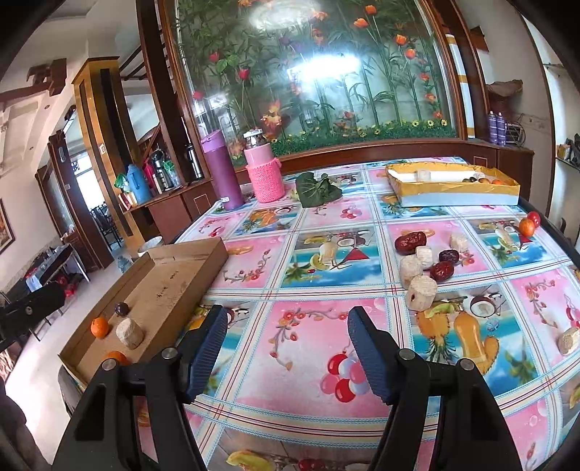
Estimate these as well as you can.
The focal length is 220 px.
**Checking: how far is pixel (141,216) from my camera right now?
1) 855 millimetres
2) 1868 millimetres**
2

**i need the depth for pixel (450,228)
1) 273 millimetres
2) 149 millimetres**
1

**Give the 3D distance separating pixel (103,216) and pixel (282,191).
1) 20391 millimetres
2) 4417 millimetres
3) 43813 millimetres
4) 9490 millimetres**
2

